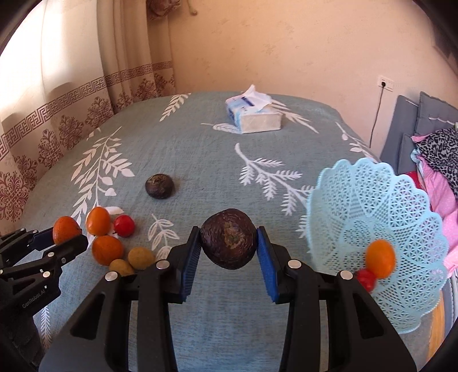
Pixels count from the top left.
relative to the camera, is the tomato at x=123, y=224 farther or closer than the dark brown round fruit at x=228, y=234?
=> farther
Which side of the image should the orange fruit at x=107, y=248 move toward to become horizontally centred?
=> right
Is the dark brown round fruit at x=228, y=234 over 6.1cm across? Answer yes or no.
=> no
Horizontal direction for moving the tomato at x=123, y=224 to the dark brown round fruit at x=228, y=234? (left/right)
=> right
